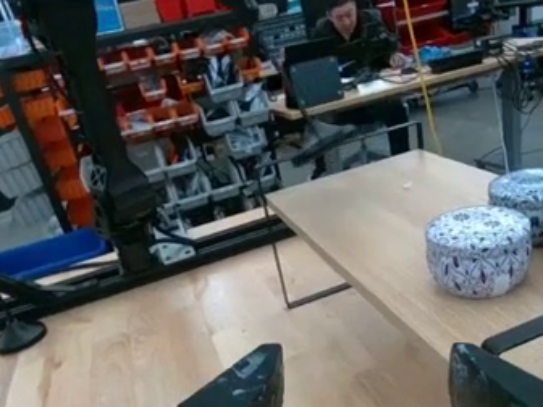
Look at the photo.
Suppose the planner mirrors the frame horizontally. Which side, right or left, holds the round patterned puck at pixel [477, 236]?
Left.

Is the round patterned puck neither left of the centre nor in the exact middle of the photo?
Yes.

